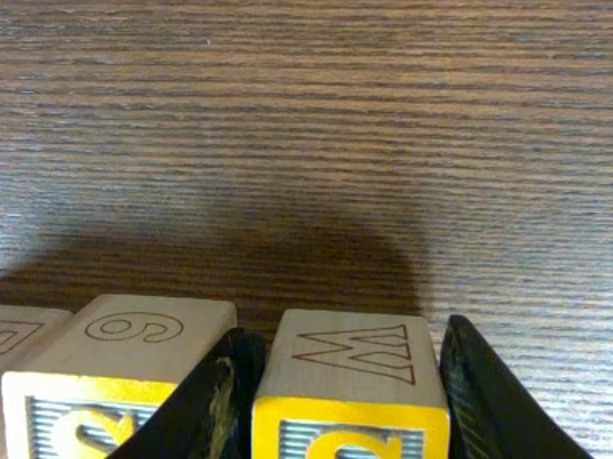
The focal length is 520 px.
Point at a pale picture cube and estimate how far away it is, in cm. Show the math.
Pixel: (352, 400)
Opposite edges: (261, 384), (440, 384)
Size in the image = 440 - 261 = 179 px
Physical size ≈ 2.8 cm
Depth = focal length · physical size / size in the image = 520 · 2.8 / 179 = 8.1 cm
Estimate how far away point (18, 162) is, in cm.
10.8
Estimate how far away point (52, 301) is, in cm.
11.2
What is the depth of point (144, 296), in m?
0.11
